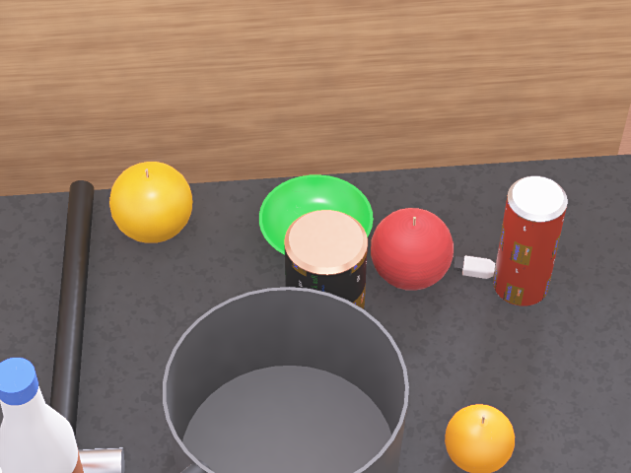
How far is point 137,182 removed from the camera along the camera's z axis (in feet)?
4.25

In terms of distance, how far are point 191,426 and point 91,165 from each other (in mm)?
671

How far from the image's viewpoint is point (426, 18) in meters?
1.65

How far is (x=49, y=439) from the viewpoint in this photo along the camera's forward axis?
1013 millimetres

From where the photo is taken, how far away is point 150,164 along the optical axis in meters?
1.31

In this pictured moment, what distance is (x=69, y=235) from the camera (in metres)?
1.32

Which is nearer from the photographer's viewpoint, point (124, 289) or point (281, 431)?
point (281, 431)

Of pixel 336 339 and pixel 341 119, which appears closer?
pixel 336 339

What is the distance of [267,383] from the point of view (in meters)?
1.23

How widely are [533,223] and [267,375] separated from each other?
27.7 centimetres

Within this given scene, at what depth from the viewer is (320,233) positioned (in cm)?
120.8

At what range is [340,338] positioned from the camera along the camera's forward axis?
1.19 meters

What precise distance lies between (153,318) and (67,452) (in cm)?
27.0

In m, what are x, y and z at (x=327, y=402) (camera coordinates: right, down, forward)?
(0.011, 0.149, 1.220)

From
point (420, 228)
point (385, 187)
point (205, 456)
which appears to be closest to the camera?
point (205, 456)

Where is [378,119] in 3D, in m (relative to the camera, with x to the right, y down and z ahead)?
(0.082, -0.153, 1.775)

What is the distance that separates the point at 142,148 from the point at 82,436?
0.64m

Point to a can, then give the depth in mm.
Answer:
(327,255), 1192 mm
